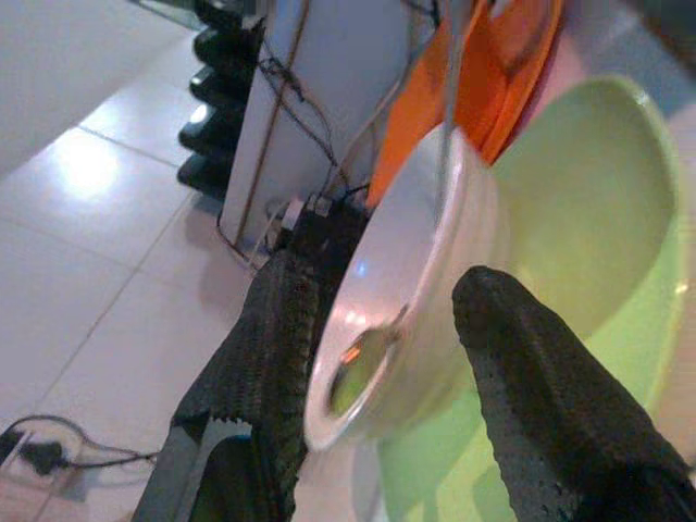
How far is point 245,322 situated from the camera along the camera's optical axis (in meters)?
0.077

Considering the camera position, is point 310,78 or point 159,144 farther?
point 159,144

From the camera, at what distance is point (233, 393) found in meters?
0.064

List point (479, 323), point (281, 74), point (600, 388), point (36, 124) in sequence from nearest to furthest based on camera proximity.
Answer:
point (600, 388) < point (479, 323) < point (281, 74) < point (36, 124)

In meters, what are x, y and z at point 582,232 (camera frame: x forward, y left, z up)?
(0.162, -0.087, 0.012)

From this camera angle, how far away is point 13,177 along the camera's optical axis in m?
0.808

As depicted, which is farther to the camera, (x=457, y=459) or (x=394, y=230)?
(x=394, y=230)

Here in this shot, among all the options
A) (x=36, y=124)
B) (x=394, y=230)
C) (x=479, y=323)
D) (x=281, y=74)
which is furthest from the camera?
(x=36, y=124)

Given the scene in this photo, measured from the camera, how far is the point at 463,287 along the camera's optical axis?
9.8 cm

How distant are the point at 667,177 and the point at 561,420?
0.105 metres

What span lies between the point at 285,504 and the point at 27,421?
25.88 inches

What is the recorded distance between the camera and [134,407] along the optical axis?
0.624m

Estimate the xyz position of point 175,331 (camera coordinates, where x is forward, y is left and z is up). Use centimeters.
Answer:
(71.3, 28.6, -10.9)

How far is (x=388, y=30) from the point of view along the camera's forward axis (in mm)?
487

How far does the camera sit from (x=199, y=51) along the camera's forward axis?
0.623 m

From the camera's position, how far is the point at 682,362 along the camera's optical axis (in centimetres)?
10.1

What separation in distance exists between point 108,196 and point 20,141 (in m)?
0.222

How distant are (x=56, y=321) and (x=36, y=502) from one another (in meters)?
0.262

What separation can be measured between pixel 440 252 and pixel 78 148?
97.5 centimetres

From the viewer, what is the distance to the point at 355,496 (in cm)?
30.0

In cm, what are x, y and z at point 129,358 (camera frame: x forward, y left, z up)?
(66.6, 33.8, -14.4)

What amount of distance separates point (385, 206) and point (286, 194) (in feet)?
1.587

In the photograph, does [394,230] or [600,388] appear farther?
[394,230]
